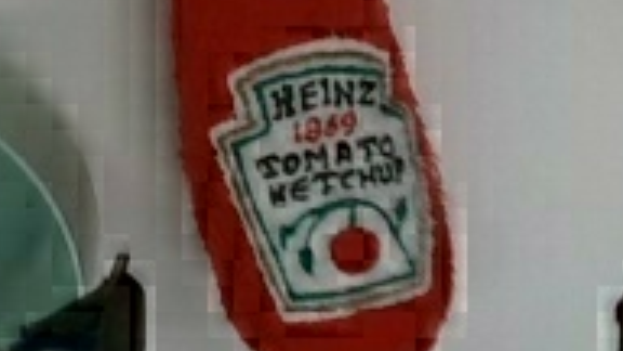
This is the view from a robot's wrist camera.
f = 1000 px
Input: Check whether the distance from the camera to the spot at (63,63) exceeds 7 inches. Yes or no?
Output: Yes
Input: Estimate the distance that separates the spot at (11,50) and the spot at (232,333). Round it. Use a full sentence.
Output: A straight line from the spot at (11,50) to the spot at (232,333) would be 4 inches long.
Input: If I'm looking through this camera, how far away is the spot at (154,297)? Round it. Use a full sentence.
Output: From where the picture was taken, the spot at (154,297) is about 12 inches away.
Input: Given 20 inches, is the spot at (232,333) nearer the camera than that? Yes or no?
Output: Yes
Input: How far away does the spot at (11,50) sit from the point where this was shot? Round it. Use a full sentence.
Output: Relative to the camera, the spot at (11,50) sits at a depth of 12 inches.
